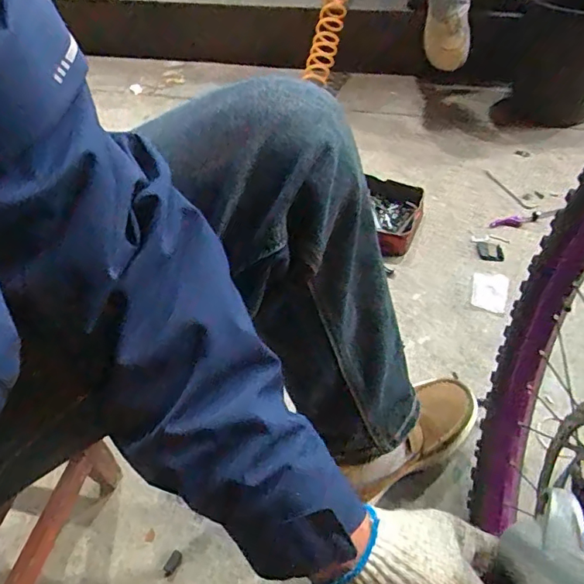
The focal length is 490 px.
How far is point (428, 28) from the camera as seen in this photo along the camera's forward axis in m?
1.269

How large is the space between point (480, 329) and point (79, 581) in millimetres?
673

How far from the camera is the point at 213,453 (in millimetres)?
296

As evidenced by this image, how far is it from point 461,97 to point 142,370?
3.985 feet

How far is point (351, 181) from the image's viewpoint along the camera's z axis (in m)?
0.363

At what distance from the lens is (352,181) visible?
36.4cm

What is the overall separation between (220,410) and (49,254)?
0.132 m

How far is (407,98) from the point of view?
1.245 metres

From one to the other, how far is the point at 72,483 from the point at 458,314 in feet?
2.028

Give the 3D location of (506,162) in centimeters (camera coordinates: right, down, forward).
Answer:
(45.9, -27.7, 104.9)

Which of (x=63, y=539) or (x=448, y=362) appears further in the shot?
(x=448, y=362)

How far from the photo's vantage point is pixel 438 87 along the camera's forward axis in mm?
1273

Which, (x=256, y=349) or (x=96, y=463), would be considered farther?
(x=96, y=463)

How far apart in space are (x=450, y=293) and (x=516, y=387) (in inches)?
11.43

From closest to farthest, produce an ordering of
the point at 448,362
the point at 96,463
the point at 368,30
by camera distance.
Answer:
the point at 96,463, the point at 448,362, the point at 368,30

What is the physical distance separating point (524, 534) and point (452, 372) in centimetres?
44.6

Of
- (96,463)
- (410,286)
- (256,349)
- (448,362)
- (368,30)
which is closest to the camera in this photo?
(256,349)

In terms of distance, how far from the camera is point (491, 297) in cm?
83.1

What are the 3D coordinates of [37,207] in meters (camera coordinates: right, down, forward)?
(-0.123, -0.041, 0.238)

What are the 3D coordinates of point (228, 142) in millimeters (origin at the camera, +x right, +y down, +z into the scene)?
(-43, -101, 333)

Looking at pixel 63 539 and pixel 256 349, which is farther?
pixel 63 539

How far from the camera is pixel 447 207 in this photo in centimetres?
97.6

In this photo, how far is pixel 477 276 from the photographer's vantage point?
0.862 metres
